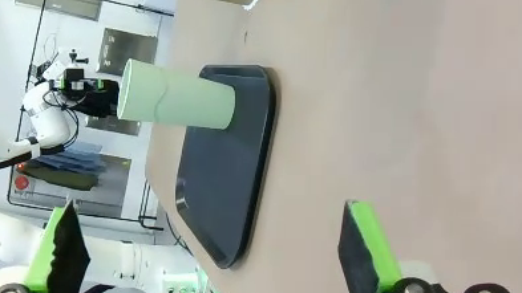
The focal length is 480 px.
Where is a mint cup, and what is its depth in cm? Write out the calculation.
Pixel: (156, 94)
Endpoints: (121, 88), (232, 110)
Apparent span = sqrt((232 - 121)^2 + (110 - 88)^2) = 113 px
Physical span: about 16.1 cm
Distance from the camera = focal length * physical span / apparent span = 480 * 16.1 / 113 = 68.4 cm
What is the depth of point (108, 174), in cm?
442.2
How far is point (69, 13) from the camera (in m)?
4.355
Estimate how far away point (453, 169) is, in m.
0.279
